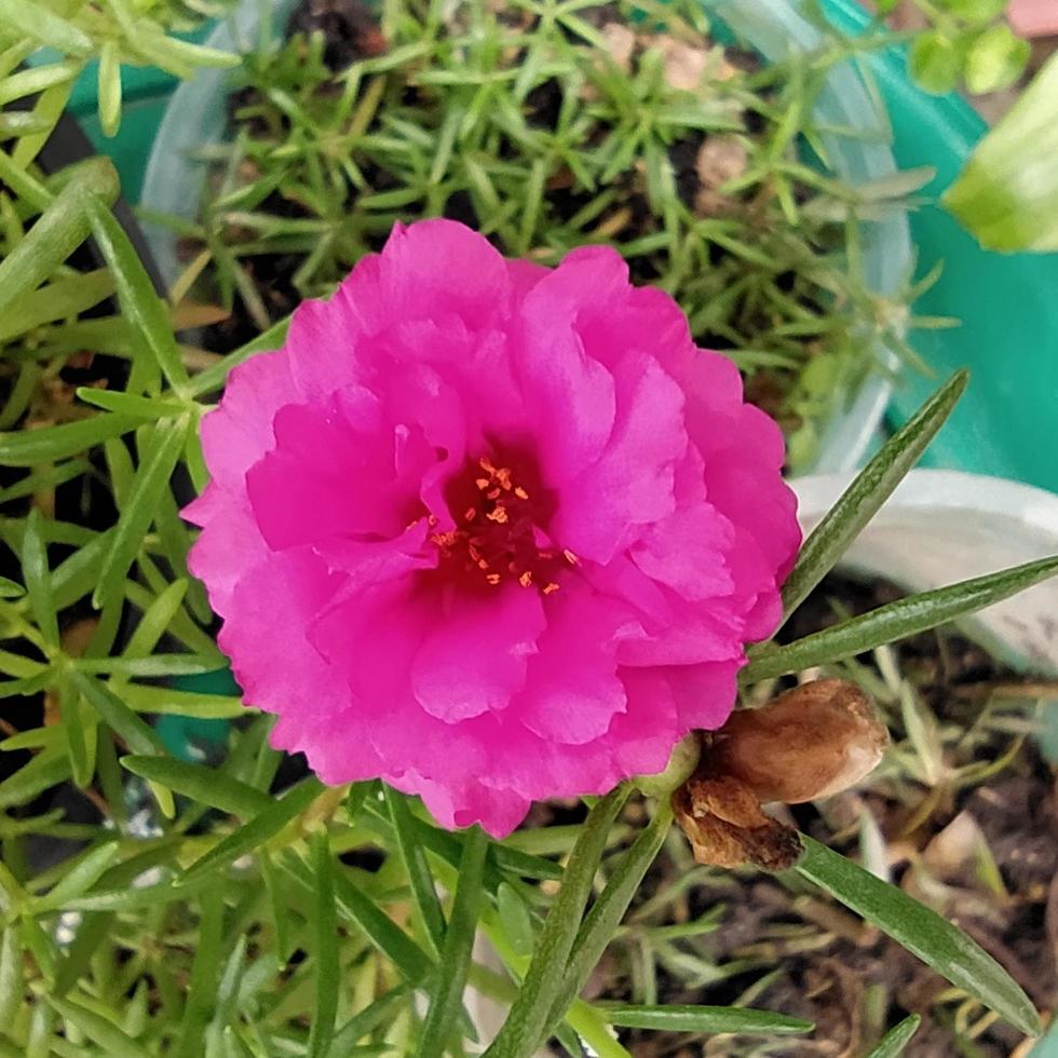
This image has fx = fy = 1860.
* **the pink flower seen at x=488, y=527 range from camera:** 15.9 cm
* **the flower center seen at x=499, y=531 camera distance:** 15.8 cm
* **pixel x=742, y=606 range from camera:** 15.2 cm
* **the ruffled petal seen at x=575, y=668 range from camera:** 14.7 cm
